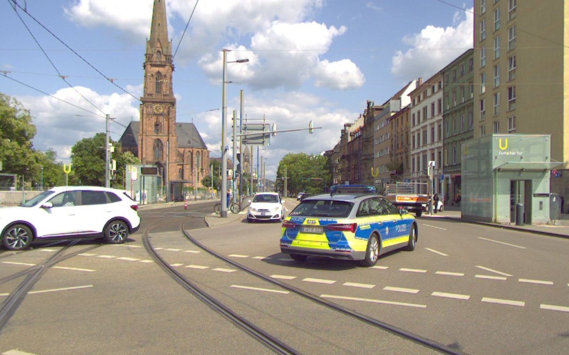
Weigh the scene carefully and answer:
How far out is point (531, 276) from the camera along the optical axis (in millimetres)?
8073

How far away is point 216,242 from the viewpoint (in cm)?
1293

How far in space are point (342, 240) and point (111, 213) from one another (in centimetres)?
752

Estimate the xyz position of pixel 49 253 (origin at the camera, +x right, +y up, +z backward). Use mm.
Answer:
(-5647, -1750, -10516)

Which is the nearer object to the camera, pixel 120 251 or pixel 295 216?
pixel 295 216

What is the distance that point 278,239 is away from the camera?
8.53 metres

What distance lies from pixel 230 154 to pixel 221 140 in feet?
22.9

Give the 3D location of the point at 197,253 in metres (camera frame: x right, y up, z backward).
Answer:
(-2.08, -1.72, -10.57)

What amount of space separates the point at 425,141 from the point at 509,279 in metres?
61.3

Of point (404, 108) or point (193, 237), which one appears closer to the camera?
point (193, 237)

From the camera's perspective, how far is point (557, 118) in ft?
120

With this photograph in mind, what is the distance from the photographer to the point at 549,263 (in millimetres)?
9394

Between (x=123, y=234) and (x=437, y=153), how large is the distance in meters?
55.1

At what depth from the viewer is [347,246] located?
854cm

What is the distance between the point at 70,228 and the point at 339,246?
7789mm

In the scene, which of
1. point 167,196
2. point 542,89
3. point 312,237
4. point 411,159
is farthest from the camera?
point 411,159

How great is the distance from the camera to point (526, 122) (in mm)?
40794

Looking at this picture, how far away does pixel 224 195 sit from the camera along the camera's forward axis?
101 ft

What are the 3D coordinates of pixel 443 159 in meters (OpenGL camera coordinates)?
(20.43, 2.16, -60.40)

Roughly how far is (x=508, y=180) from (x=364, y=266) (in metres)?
17.2

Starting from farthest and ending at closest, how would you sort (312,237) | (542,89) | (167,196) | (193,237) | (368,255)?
(167,196), (542,89), (193,237), (368,255), (312,237)

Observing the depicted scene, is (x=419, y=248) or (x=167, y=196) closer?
(x=419, y=248)

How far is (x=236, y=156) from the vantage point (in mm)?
35847
